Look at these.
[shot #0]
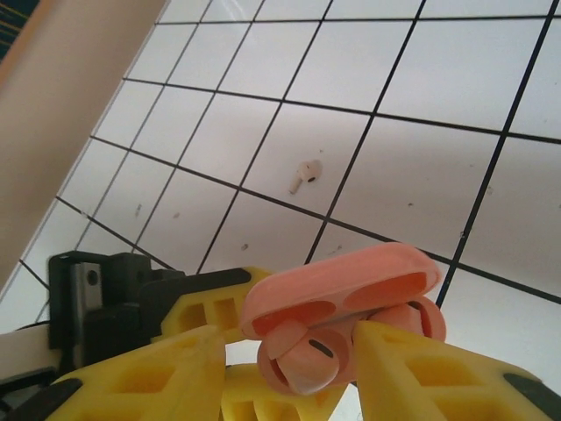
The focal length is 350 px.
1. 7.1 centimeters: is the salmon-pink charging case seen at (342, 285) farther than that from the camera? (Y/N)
Y.
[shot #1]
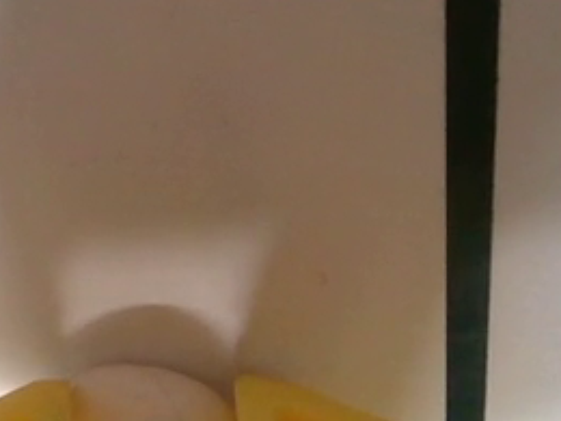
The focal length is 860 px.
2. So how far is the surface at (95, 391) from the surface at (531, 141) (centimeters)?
They're about 5.0 centimeters apart.
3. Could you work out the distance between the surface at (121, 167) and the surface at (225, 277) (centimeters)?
Just about 1.6 centimeters.
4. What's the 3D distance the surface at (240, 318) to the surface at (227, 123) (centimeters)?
About 2.4 centimeters.
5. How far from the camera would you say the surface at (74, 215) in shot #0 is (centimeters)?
45.7 centimeters.
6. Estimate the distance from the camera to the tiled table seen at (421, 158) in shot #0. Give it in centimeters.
Roughly 26.5 centimeters.
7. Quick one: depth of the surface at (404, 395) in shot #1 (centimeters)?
Roughly 9.6 centimeters.
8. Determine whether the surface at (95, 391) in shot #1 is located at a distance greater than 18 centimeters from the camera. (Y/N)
N.
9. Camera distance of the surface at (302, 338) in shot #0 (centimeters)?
10.1 centimeters.
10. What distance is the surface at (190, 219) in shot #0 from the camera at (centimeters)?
The depth is 35.6 centimeters.
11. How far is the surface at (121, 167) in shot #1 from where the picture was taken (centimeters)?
7.7 centimeters or so.
